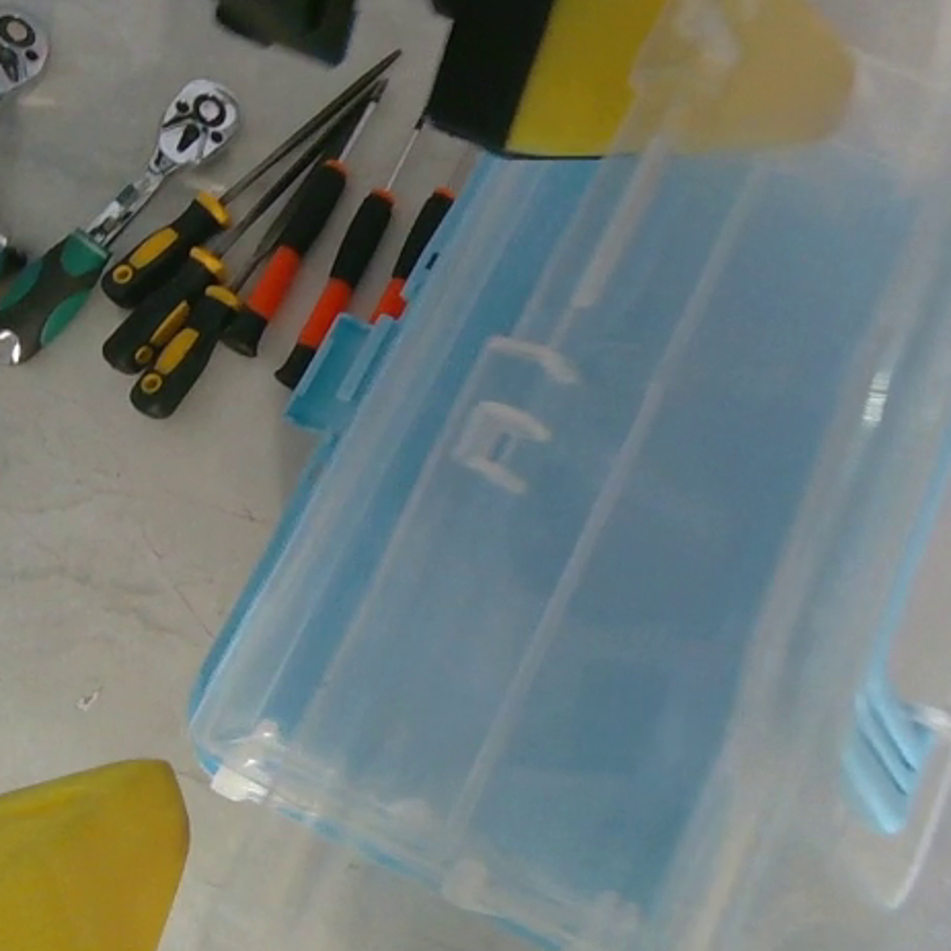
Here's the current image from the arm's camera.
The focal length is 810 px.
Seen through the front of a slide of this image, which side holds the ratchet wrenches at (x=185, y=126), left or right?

left

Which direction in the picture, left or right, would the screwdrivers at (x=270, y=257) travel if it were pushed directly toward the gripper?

right

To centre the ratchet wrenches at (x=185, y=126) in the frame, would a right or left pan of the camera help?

left

